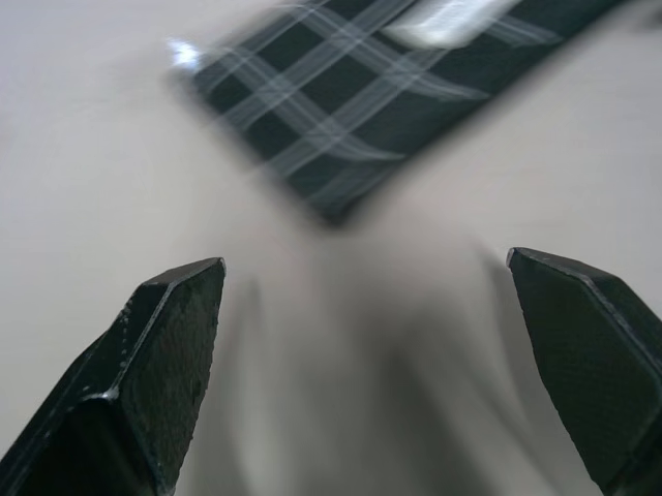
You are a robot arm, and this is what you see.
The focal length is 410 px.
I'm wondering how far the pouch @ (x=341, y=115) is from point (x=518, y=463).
12.6 centimetres
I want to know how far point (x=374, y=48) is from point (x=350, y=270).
10.9 centimetres
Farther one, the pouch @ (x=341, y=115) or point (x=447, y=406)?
the pouch @ (x=341, y=115)
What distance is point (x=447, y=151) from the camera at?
13.5 centimetres
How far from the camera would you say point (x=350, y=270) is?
12.1 centimetres
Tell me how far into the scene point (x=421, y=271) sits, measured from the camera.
11.6 centimetres
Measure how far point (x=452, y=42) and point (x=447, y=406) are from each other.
13.8 centimetres
